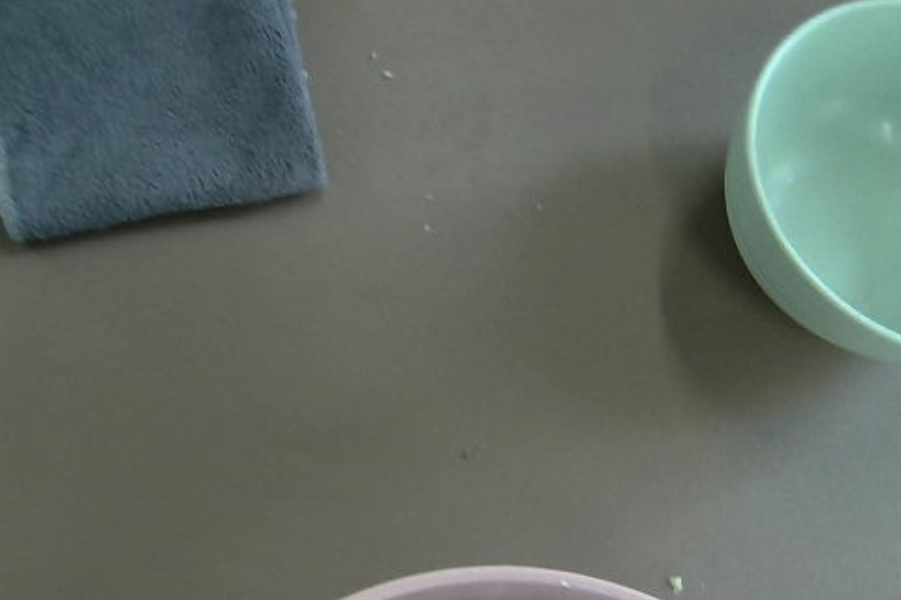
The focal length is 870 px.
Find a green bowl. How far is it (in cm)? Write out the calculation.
Pixel: (830, 152)
Endpoints: (828, 10), (828, 340)
Apparent size = 340 - 10 = 330 px
Physical size ≈ 11.7 cm
Depth = focal length × physical size / apparent size = 870 × 11.7 / 330 = 30.8 cm
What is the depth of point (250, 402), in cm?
31.9
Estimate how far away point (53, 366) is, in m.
0.318
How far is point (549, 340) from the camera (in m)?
0.331
